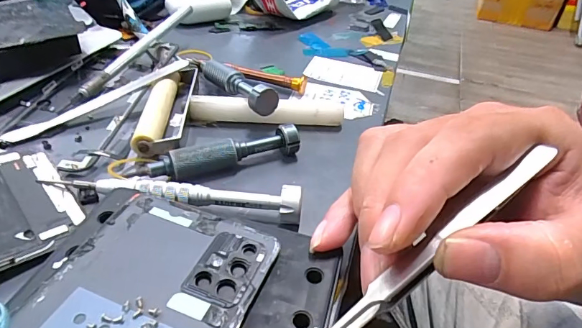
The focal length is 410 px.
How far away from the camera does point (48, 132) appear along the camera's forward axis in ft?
0.794

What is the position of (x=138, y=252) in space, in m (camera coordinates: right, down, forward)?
(-0.061, 0.035, 0.163)

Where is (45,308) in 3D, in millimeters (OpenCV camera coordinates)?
(-85, 50, 141)

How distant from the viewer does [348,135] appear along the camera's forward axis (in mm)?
266

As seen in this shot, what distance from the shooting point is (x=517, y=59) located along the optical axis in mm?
2119

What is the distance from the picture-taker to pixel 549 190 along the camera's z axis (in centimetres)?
15.5

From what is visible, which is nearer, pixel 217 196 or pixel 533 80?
pixel 217 196

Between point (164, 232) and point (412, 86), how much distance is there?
1.764 m

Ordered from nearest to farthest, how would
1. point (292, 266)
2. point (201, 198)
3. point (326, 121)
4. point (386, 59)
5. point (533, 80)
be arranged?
point (292, 266)
point (201, 198)
point (326, 121)
point (386, 59)
point (533, 80)

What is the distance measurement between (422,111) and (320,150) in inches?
59.63

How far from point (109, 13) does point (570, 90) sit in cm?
203.0

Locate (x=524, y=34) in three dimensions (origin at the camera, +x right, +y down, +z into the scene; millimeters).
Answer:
(1403, -781, 2461)

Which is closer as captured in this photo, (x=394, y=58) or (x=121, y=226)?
(x=121, y=226)

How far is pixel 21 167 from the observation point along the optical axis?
208mm

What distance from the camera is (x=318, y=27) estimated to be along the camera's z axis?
399 millimetres

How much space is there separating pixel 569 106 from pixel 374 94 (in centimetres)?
186.1

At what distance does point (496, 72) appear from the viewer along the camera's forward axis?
6.657 feet

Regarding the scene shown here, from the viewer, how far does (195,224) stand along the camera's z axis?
17.6cm

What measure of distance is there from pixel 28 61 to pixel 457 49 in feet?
7.445

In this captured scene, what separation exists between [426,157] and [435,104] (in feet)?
5.593

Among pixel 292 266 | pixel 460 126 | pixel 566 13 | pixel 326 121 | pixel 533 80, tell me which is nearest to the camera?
pixel 460 126

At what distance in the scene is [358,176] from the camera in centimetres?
16.8
